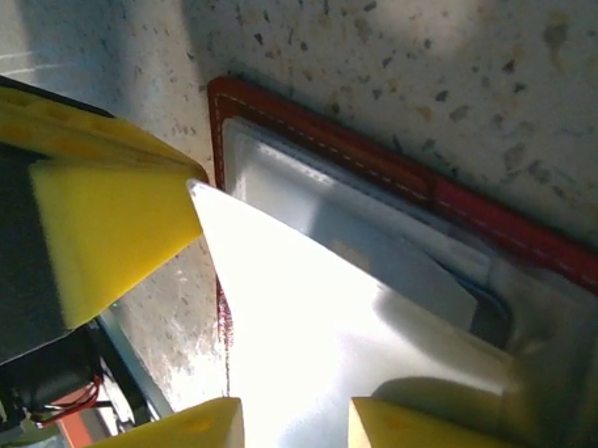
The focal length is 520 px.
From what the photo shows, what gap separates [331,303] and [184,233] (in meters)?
0.041

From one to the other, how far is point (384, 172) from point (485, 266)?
21mm

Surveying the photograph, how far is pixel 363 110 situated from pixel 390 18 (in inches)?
0.57

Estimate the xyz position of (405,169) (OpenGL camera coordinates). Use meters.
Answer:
(0.016, 0.008, -0.075)

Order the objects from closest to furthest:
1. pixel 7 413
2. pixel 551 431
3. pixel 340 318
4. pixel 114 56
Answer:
pixel 551 431 → pixel 340 318 → pixel 114 56 → pixel 7 413

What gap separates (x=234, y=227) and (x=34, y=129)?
0.046 m

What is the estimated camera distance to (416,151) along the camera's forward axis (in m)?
0.074

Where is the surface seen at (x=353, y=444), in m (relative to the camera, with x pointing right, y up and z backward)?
(0.009, -0.037, -0.086)

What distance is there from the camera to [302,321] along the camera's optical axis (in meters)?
0.103

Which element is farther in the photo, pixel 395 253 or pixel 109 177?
pixel 109 177

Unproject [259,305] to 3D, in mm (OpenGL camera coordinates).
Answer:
(-9, -18, -115)

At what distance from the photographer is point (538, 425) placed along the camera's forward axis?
6.5 cm

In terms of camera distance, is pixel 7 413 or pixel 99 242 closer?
pixel 99 242

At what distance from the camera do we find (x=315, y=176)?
87mm

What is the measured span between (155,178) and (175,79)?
0.038 metres

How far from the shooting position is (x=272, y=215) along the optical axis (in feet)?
0.332

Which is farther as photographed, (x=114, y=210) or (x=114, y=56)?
(x=114, y=56)

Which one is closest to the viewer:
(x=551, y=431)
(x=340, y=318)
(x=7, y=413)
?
(x=551, y=431)

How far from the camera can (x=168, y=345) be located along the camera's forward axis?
9.26 inches

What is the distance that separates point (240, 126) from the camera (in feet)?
0.341

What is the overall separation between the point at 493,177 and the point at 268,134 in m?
0.047

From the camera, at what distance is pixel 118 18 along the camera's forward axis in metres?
0.149

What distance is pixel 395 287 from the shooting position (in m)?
0.077
